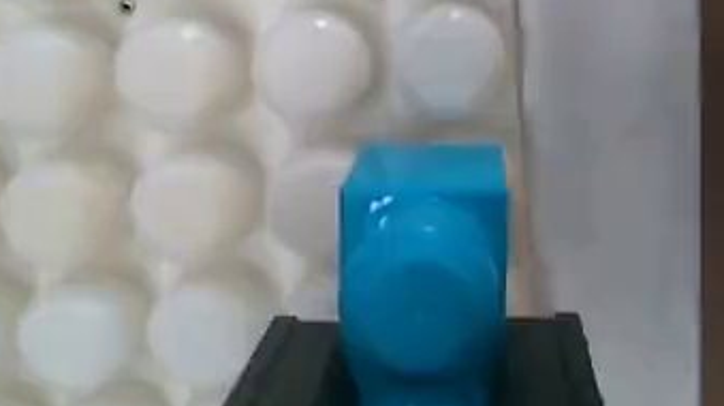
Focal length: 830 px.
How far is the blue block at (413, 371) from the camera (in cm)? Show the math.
Actual size ≈ 2.2 cm
Edge pixels: (349, 371), (494, 371)
Size in the image = 494 - 349 = 145 px
Depth = focal length · actual size / size in the image = 830 · 2.2 / 145 = 12.6 cm
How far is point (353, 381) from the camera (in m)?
0.126
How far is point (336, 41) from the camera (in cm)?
18.5
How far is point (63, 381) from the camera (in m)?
0.200
